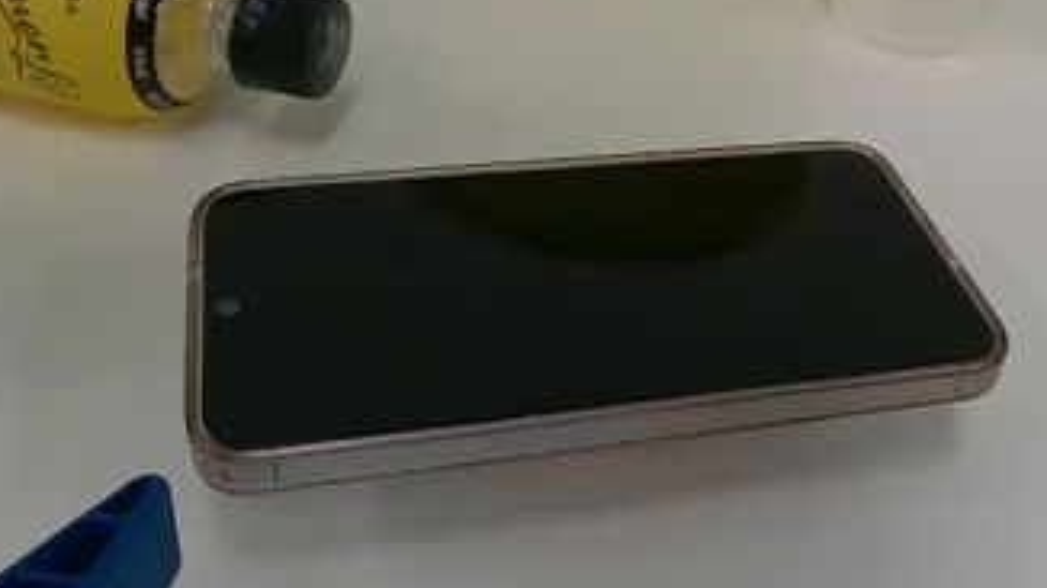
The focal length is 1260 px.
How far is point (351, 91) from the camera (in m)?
0.382
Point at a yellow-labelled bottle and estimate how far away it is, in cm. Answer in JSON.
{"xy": [69, 17], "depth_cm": 32.1}
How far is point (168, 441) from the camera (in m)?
0.264
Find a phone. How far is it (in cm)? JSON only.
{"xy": [592, 300], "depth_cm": 25.8}
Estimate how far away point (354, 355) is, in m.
0.237
